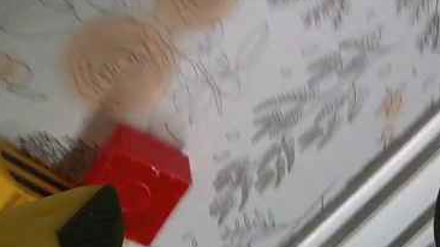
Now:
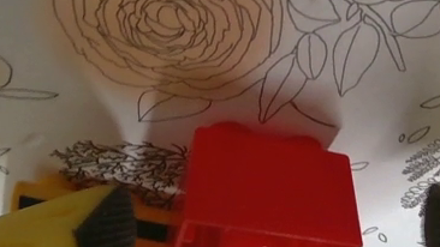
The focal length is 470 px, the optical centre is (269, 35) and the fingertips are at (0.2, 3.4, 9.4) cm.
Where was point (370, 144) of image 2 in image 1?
[198, 159]
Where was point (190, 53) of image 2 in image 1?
[126, 85]
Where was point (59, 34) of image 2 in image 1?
[67, 61]
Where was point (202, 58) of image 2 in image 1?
[131, 89]
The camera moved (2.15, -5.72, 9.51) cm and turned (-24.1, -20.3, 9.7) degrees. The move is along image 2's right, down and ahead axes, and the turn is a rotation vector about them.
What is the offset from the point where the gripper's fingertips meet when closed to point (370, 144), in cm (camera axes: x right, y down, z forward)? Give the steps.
Match in image 1: (198, 159)
Lens distortion: small
Corrected for the turn = (198, 159) rotated by (24.1, 20.3, -9.7) degrees = (373, -47)
Disparity in y = -47 - 144 = -191 px
Pixels from centre = -47 - 35 = -82 px
Depth = (focal length * move down - pixels from centre * move ahead) / disparity = (470 * (-5.72) - (-82) * 9.51) / (-191) = (-2688.4 - (-779.82)) / (-191) = -1908.58 / (-191) = 10.0 cm
Right of the camera = (x - centre x) * depth / focal length = (370 - 269) * 10.0 / 470 = 2.1 cm
Down from the camera = (y - centre y) * depth / focal length = (144 - 35) * 10.0 / 470 = 2.3 cm
Offset = (right, down, depth) - fingertips = (2.1, 2.3, 10.0) - (0.2, 3.4, 9.4) = (1.9, -1.1, 0.6) cm
Is that point where the fingertips would close? maybe
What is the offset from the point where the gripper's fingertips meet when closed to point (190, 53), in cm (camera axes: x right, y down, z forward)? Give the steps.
Match in image 1: (126, 85)
Lens distortion: small
Corrected for the turn = (126, 85) rotated by (24.1, 20.3, -9.7) degrees = (289, -107)
Disparity in y = -107 - 53 = -160 px
Pixels from centre = -107 - 35 = -142 px
Depth = (focal length * move down - pixels from centre * move ahead) / disparity = (470 * (-5.72) - (-142) * 9.51) / (-160) = (-2688.4 - (-1350.42)) / (-160) = -1337.98 / (-160) = 8.4 cm
Right of the camera = (x - centre x) * depth / focal length = (190 - 269) * 8.4 / 470 = -1.4 cm
Down from the camera = (y - centre y) * depth / focal length = (53 - 35) * 8.4 / 470 = 0.3 cm
Offset = (right, down, depth) - fingertips = (-1.4, 0.3, 8.4) - (0.2, 3.4, 9.4) = (-1.6, -3.1, -1.0) cm
Is that point where the fingertips would close? no
